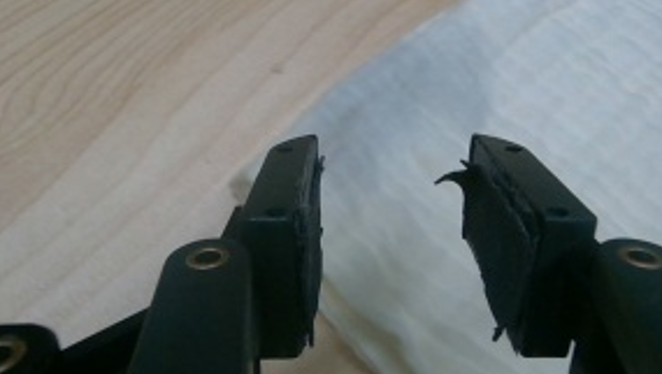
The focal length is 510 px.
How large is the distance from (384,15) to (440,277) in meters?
0.100

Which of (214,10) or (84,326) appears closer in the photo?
(84,326)

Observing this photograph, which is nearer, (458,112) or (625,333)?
(625,333)

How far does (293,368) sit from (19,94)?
124 mm

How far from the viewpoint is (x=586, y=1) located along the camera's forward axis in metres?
0.194

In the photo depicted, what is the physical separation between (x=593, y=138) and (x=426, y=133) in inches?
2.27

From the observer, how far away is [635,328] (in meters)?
0.058

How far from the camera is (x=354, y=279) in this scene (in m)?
0.144

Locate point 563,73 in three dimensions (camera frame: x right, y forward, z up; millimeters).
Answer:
(84, 178, 41)

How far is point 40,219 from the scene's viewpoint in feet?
0.490

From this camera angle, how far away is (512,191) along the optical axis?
87 mm

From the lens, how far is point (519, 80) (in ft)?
0.576

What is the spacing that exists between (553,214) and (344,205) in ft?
0.272

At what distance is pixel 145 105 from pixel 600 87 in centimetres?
15.7

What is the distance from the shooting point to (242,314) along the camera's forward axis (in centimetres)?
6.3

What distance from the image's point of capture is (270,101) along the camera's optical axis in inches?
6.64

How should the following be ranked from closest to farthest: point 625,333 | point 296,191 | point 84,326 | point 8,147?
point 625,333
point 296,191
point 84,326
point 8,147

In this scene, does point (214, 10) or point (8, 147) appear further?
point (214, 10)

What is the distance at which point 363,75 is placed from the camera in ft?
0.571

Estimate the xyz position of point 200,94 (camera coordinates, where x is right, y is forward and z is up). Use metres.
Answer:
(-0.043, 0.169, 0.031)

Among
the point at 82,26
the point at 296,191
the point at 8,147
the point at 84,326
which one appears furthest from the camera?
the point at 82,26

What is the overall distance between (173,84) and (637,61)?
168 mm

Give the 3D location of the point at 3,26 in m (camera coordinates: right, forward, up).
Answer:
(-0.112, 0.179, 0.055)
